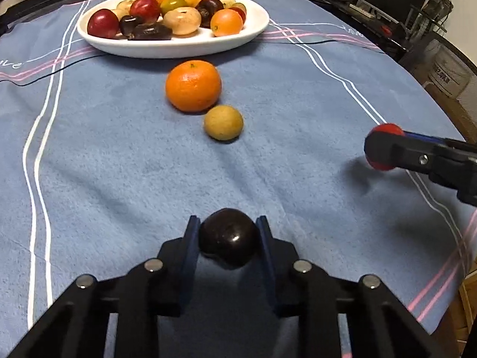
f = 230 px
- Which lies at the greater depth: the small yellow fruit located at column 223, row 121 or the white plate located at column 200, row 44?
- The white plate
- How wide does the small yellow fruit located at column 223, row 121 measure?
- 2.8 cm
